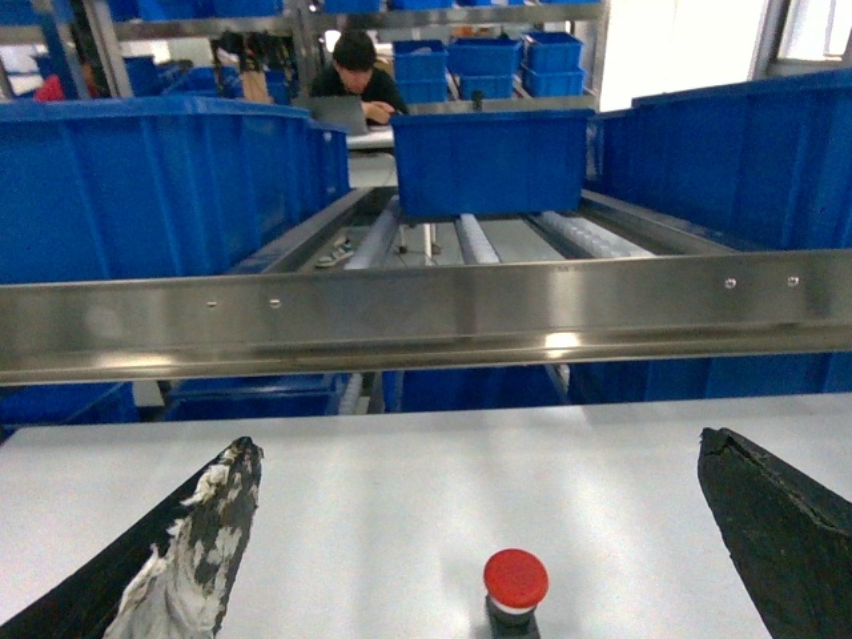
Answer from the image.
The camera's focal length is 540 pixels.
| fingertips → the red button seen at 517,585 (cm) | 25.2 |
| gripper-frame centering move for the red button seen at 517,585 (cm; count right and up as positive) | [3.9, -21.8] |
